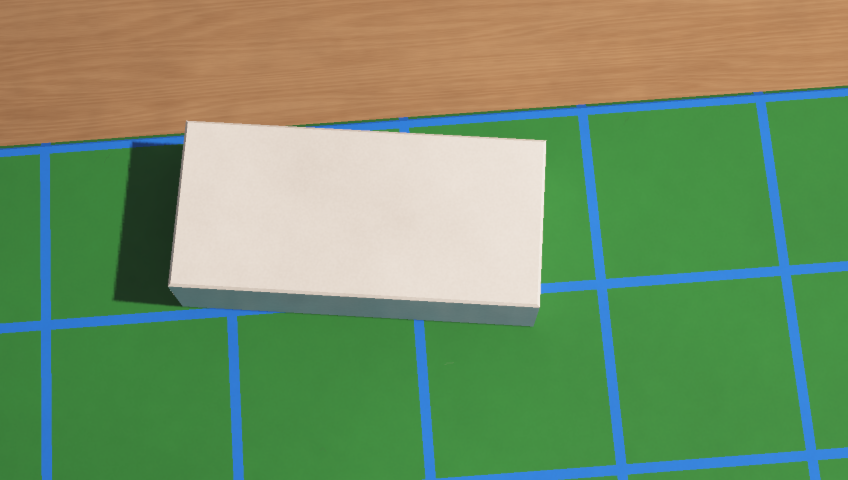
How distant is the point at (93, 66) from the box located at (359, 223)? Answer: Roughly 39.5 inches
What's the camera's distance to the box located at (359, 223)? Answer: Roughly 16.7 inches
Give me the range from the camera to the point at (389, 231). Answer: Roughly 16.7 inches
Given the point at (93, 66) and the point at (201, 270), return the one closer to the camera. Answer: The point at (201, 270)
